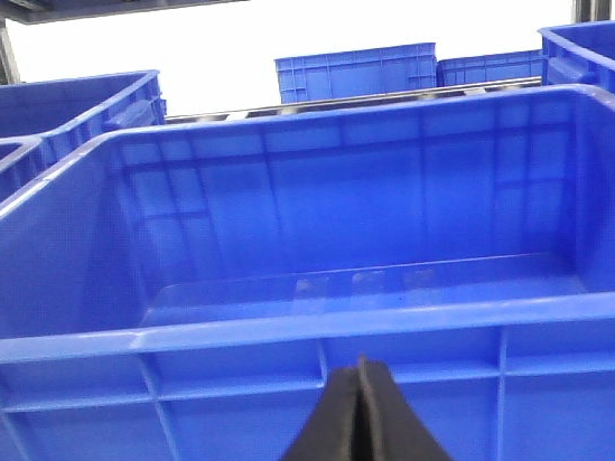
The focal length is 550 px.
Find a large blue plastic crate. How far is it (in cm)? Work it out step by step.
Position in the image: (402, 67)
Edge pixels: (279, 81), (436, 64)
Span in the image = √((436 - 279)² + (81 - 64)²) = 158 px
Actual span ≈ 40.0 cm
Depth = focal length · actual span / span in the image = 550 · 40.0 / 158 = 139.2 cm
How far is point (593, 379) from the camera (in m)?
0.212
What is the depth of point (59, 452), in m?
0.234
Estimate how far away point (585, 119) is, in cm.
44.3
